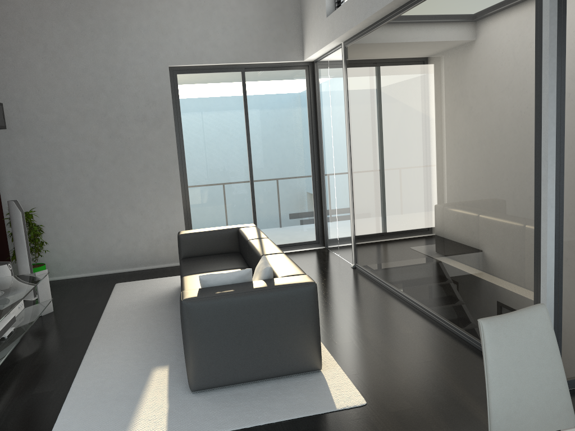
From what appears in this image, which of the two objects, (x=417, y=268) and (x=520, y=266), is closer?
(x=520, y=266)

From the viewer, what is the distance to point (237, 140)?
7014mm

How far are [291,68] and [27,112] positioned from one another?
11.5 feet

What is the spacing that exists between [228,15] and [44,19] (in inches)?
90.7

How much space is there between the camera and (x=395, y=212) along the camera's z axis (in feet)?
16.0

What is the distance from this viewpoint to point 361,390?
3200 mm

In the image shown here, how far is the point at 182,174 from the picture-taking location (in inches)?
272

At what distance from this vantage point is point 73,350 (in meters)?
4.19

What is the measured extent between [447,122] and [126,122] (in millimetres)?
4380

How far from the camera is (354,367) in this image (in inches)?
139

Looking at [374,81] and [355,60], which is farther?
[355,60]

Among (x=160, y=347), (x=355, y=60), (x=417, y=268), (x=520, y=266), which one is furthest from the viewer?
(x=355, y=60)

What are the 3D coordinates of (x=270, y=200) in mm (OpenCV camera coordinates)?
(-250, -225, 7258)

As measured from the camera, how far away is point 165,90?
6617 mm

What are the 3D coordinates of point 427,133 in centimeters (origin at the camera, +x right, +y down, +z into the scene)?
(115, -67, 411)

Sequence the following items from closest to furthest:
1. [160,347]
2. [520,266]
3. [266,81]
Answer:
1. [520,266]
2. [160,347]
3. [266,81]

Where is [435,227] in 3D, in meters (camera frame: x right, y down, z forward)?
(1.23, 0.10, 4.13)

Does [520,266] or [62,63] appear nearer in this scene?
[520,266]

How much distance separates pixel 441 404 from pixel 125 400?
2002 mm

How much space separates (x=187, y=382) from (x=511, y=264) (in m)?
2.31

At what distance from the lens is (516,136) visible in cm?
304

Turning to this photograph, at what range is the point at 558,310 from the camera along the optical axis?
2.95m

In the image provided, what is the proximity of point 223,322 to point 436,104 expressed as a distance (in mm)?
2334
